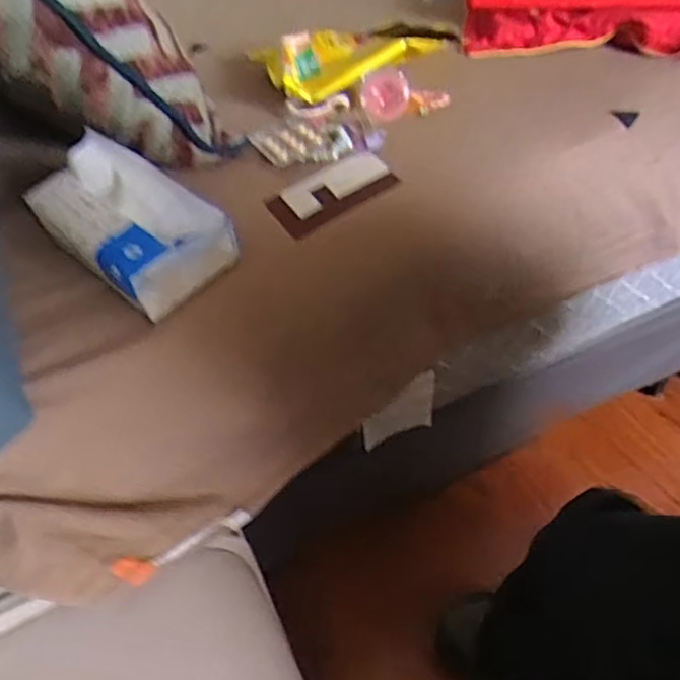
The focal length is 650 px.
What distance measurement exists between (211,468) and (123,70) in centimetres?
31.7

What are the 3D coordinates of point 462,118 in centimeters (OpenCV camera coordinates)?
(11.4, -20.7, 62.2)

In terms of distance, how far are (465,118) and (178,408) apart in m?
0.38

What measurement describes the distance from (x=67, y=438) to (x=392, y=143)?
0.36 meters

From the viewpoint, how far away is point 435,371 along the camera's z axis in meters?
0.65

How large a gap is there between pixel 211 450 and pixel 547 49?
0.54m

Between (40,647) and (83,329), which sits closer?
(40,647)

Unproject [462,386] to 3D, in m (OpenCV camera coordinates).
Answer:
(0.129, 0.049, 0.694)

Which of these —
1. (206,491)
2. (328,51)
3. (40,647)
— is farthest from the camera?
(328,51)

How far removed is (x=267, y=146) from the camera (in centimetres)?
60.7

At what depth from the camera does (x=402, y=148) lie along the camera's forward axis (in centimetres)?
58.6

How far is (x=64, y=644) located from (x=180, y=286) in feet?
0.81

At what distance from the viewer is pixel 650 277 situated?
2.309ft

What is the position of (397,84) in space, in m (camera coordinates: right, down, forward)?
(0.055, -0.244, 0.640)

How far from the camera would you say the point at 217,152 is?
0.59 meters

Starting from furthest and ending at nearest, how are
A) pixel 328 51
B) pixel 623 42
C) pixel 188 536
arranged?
pixel 623 42, pixel 328 51, pixel 188 536

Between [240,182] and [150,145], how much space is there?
83 millimetres

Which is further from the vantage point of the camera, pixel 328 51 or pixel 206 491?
pixel 328 51

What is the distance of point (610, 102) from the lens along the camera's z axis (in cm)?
65.3

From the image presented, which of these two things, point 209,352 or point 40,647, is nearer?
point 40,647

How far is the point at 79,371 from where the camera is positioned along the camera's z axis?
464 mm

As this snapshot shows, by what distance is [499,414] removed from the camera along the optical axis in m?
0.79

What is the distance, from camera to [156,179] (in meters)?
0.51
